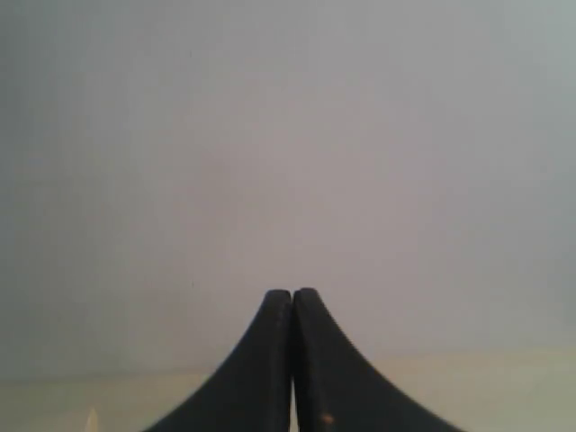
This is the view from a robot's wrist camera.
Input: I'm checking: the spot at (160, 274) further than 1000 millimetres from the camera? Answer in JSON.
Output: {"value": false}
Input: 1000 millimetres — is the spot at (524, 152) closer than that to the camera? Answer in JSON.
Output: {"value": true}
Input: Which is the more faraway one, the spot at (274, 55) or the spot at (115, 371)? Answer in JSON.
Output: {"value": "spot at (115, 371)"}
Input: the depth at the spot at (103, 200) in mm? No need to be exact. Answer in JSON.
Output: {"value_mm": 600}
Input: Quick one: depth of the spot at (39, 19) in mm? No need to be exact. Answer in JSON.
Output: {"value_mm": 528}
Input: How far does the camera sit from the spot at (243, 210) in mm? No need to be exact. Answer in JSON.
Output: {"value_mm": 613}
